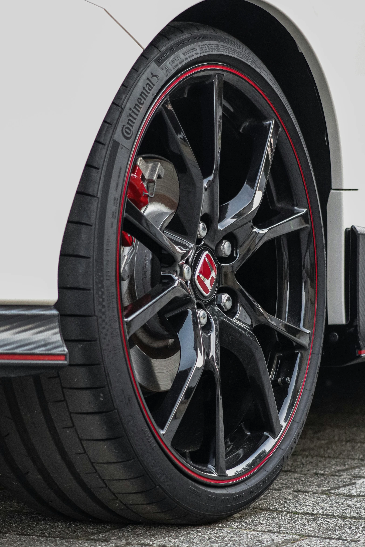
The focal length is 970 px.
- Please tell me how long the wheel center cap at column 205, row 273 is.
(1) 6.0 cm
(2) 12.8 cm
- 1
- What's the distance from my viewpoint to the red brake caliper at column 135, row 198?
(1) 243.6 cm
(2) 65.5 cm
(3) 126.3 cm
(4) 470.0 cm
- 3
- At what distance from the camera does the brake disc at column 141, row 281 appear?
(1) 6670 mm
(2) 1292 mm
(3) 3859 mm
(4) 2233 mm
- 2
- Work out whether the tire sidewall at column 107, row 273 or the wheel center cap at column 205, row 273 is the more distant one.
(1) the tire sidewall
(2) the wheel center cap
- 2
